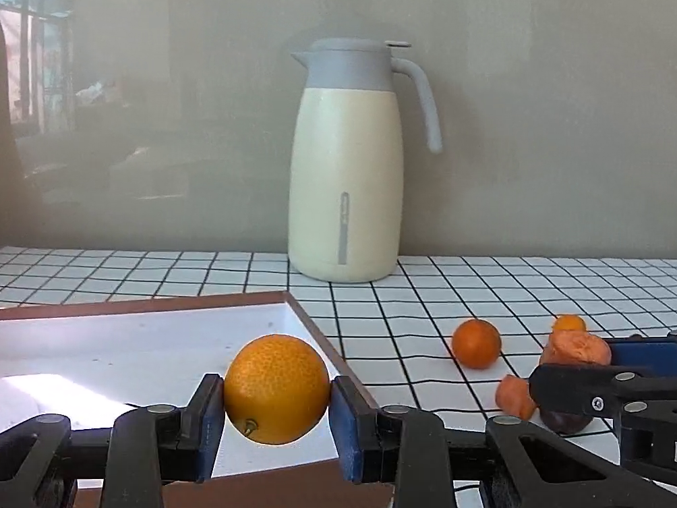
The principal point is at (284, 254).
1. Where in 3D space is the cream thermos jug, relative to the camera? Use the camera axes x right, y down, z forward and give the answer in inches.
2.8, -5.3, 20.1
